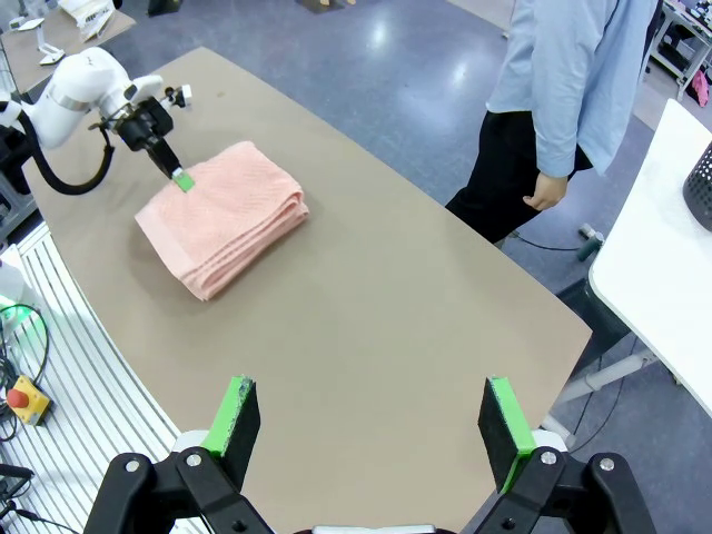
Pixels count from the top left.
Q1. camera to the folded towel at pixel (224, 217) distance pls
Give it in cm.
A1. Estimated at 62.1cm.

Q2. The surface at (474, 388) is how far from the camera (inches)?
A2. Somewhere near 23.0in.

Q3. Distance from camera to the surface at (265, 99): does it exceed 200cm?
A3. no

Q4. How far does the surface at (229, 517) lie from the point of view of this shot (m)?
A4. Roughly 0.074m from the viewpoint.

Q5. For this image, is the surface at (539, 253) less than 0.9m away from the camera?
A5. no

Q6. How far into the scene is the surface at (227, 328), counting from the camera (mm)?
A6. 601mm, roughly.

